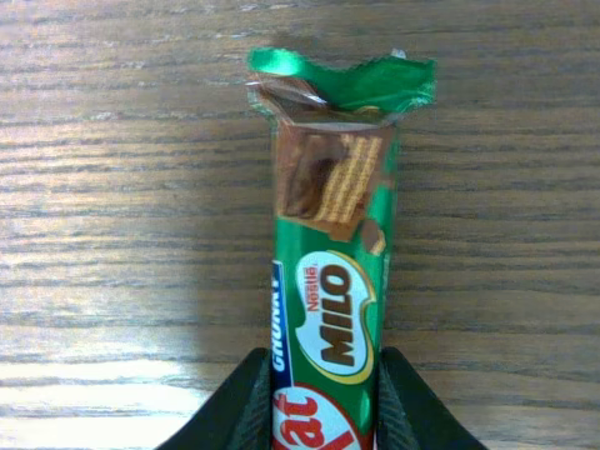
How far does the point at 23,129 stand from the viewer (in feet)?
0.360

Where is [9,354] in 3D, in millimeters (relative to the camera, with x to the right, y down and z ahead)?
(-79, 35, 114)

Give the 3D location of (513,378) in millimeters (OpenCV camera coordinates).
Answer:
(54, 39, 100)

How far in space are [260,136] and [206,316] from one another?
4.9 centimetres

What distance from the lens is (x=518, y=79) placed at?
9.6 cm

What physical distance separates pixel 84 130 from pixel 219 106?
36mm

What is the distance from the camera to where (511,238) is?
98mm

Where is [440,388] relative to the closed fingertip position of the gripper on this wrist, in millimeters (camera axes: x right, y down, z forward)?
(32, 8, 6)

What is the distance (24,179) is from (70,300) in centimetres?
3.4

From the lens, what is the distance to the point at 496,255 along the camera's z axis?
0.098 m

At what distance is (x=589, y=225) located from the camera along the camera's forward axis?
9.6cm

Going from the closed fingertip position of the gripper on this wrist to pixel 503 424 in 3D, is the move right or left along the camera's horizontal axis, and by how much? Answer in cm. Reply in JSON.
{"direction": "right", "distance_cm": 4.8}

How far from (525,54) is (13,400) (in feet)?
0.531

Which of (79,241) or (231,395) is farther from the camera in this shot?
(79,241)

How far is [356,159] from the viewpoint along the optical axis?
0.246ft

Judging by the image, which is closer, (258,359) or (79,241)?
(258,359)

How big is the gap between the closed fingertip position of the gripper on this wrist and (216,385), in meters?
0.030

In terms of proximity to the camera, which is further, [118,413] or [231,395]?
[118,413]

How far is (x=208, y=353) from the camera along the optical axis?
0.354 feet

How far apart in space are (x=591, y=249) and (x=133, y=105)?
121 mm

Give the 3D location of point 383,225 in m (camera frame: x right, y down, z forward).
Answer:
(0.016, 0.000, 0.077)

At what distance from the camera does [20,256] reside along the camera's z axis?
11.2 centimetres

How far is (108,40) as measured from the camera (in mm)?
106

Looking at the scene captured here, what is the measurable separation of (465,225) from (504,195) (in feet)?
0.039

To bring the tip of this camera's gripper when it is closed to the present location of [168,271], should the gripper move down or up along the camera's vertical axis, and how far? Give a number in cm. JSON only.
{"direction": "up", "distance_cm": 2.2}
